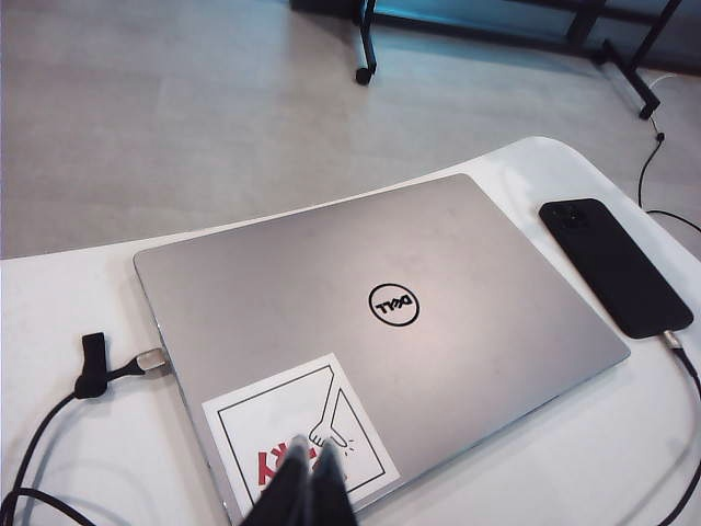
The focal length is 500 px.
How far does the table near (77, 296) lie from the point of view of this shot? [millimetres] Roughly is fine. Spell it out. three hundred fifty-five millimetres
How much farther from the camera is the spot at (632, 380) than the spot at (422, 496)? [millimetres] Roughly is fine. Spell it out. ninety-three millimetres
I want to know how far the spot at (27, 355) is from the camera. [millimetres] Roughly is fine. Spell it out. three hundred twenty millimetres
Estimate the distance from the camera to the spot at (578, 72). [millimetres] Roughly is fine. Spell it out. two thousand three hundred seventeen millimetres
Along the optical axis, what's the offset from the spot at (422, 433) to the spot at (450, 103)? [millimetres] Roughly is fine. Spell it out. one thousand six hundred twelve millimetres
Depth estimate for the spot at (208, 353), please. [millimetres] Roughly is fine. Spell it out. three hundred twenty-five millimetres
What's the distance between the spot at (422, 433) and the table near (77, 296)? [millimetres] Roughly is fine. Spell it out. two hundred fifty-eight millimetres
